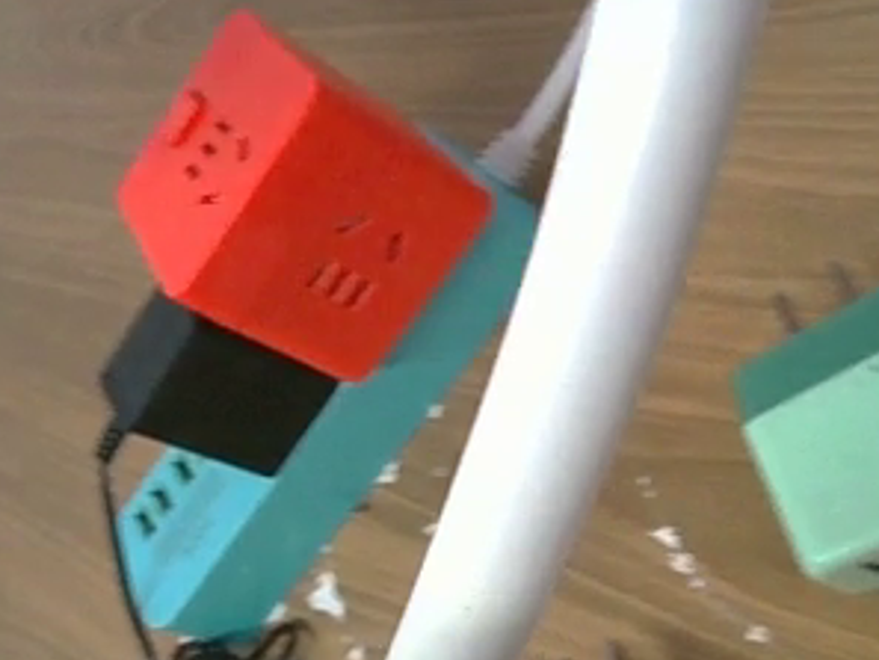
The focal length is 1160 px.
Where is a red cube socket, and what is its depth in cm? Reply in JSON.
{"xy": [291, 211], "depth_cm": 25.7}
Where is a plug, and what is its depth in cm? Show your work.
Position in the image: (199, 389)
Edge pixels: (115, 350), (295, 440)
Size in pixels = √((295 - 115)² + (440 - 350)²) = 201 px
Actual size ≈ 5.2 cm
Depth = focal length · actual size / size in pixels = 1160 · 5.2 / 201 = 30.0 cm
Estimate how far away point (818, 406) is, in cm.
21.2
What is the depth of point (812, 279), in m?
0.25
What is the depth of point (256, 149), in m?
0.25
